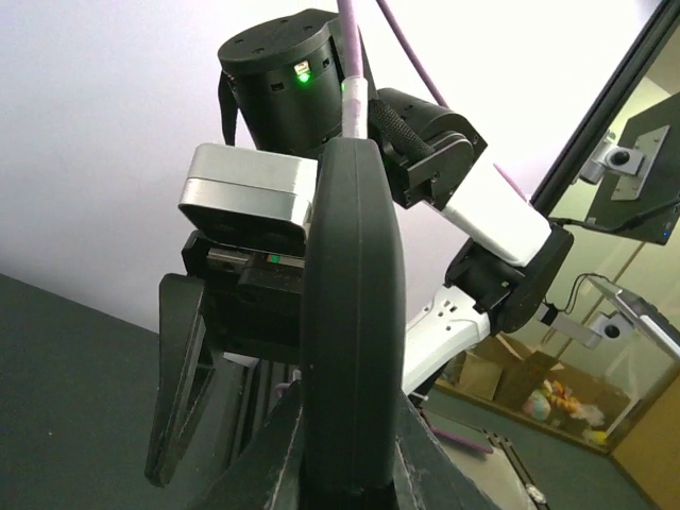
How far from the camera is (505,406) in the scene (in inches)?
122.25

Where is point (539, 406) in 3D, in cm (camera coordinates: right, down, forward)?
(149.7, 112.0, 313.2)

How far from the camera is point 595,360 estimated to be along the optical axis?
302.3 centimetres

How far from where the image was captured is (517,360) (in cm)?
298.6

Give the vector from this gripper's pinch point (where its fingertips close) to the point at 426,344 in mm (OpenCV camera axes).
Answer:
(88, 57, 340)

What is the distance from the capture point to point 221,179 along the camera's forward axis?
135 millimetres

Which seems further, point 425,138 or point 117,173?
point 117,173

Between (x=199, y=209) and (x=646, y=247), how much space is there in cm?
325.1

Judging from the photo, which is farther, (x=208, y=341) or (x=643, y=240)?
(x=643, y=240)

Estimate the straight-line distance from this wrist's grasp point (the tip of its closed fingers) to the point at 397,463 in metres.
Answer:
0.031

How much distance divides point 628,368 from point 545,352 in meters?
0.683

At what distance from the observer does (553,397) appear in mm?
3111

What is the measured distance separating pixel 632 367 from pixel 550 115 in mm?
3194

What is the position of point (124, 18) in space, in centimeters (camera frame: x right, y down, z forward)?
(-29.0, -32.1, 55.3)

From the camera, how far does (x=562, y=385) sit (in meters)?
3.082

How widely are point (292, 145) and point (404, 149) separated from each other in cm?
7.3

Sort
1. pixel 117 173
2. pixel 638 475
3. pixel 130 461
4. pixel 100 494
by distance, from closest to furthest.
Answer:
pixel 100 494 → pixel 130 461 → pixel 117 173 → pixel 638 475

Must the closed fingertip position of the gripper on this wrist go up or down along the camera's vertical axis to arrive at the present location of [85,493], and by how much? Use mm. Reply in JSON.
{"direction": "down", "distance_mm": 190}

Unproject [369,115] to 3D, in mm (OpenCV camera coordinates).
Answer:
(16, -82, 240)

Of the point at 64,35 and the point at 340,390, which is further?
the point at 64,35

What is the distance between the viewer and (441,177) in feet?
0.871

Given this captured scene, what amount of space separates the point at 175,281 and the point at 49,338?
483mm

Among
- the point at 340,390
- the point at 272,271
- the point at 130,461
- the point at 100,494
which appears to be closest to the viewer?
the point at 340,390

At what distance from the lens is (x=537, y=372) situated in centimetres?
302.7

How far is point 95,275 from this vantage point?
0.678 metres

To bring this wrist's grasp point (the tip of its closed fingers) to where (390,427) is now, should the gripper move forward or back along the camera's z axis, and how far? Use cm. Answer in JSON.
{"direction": "back", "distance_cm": 3.8}

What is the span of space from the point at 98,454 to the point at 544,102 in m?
0.752
